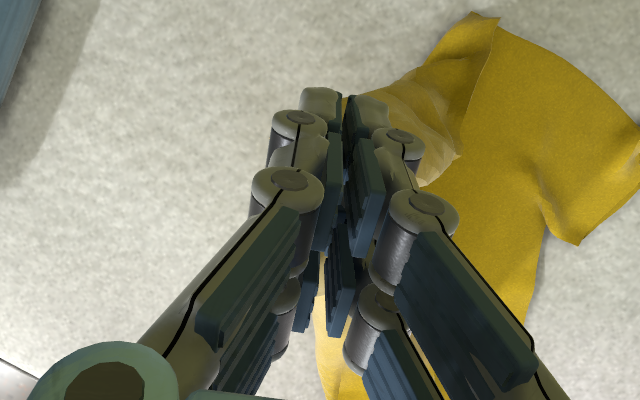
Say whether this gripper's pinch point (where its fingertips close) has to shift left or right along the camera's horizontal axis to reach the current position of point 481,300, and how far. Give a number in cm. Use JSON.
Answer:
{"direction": "right", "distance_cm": 2.3}

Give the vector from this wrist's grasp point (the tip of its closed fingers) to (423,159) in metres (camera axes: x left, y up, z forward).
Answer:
(-0.063, 0.020, 0.149)

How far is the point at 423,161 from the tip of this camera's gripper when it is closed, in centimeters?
16.1

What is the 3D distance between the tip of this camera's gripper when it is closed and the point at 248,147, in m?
0.44

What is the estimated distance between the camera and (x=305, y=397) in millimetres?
640

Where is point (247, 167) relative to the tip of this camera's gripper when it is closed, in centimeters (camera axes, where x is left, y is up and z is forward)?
(9.5, 3.5, 43.1)

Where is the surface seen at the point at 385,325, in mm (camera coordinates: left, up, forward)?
(-15, -29, 106)

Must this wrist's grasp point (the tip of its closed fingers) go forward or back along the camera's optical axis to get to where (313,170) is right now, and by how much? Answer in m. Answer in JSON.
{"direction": "back", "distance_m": 0.040}

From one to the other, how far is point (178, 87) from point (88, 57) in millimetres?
115

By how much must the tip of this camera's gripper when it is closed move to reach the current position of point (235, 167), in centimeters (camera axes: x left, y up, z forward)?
(11.0, 3.5, 43.2)

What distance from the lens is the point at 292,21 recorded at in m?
0.55

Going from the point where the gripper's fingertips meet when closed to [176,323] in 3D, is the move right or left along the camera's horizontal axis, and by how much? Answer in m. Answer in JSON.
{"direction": "left", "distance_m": 0.024}

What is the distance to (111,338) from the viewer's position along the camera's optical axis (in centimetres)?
63.1

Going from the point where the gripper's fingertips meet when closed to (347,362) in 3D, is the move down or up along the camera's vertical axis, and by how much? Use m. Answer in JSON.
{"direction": "down", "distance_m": 0.047}

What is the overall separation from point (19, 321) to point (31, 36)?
37.4 centimetres

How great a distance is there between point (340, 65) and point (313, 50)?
1.45 inches

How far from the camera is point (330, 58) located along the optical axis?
55.2 centimetres

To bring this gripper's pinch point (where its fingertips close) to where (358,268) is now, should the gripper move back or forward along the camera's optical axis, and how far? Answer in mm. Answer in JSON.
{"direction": "back", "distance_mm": 24}

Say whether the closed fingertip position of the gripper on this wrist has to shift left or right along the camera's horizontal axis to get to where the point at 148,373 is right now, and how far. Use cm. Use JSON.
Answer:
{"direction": "left", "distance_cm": 2.3}

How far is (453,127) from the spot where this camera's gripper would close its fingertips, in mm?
371
